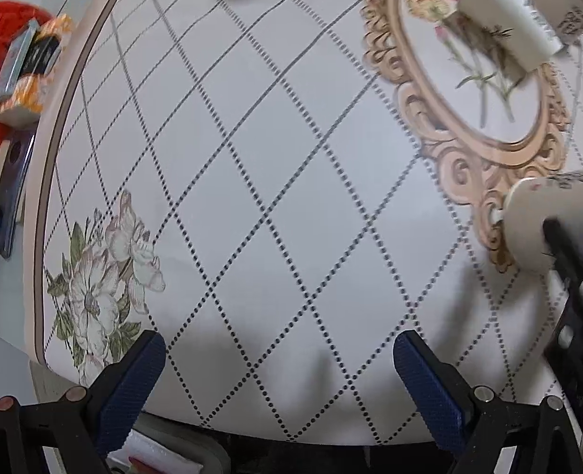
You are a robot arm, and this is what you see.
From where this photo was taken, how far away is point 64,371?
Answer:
Roughly 203 millimeters from the viewpoint.
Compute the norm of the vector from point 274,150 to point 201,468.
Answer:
Roughly 622 millimeters in a straight line.
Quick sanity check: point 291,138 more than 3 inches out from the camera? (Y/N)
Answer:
Y
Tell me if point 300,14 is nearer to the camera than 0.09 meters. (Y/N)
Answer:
N
